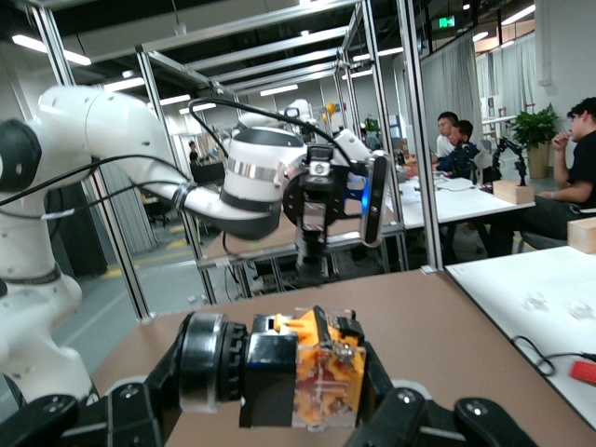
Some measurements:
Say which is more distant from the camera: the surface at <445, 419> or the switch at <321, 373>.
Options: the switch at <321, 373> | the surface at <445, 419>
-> the switch at <321, 373>
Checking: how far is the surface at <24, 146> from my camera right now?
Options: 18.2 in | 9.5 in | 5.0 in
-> 18.2 in
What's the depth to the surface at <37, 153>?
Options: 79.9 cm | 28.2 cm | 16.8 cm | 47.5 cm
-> 47.5 cm
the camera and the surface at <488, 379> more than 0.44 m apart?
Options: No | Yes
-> Yes
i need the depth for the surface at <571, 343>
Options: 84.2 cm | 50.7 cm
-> 84.2 cm
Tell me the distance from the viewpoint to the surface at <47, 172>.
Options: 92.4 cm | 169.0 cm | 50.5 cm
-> 50.5 cm
